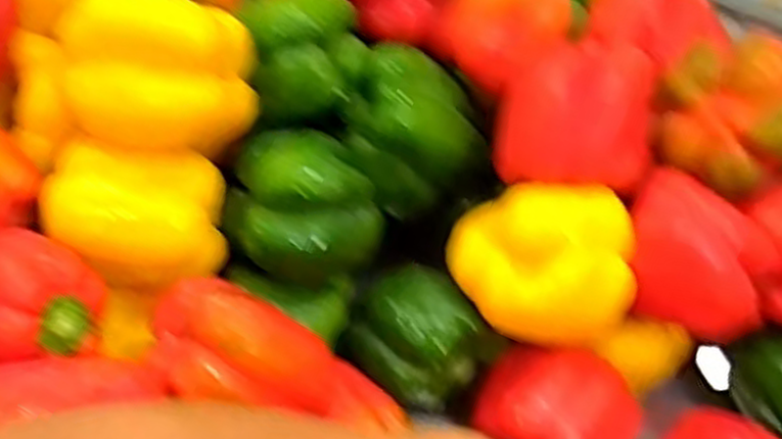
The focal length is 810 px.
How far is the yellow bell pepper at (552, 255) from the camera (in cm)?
50.2
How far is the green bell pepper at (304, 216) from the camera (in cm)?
51.0
